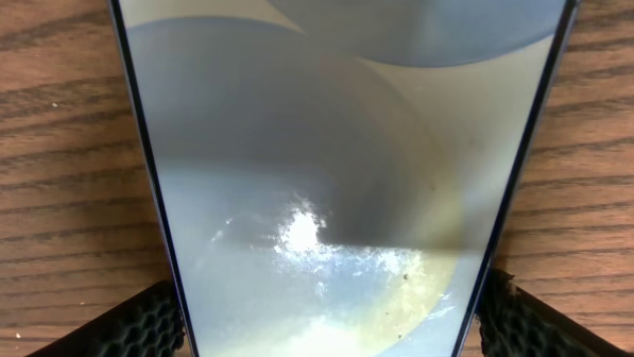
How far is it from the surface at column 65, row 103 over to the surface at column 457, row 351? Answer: roughly 11.8cm
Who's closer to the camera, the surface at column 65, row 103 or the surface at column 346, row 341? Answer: the surface at column 65, row 103
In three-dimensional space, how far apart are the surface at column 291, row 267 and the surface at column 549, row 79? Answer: roughly 6.8cm
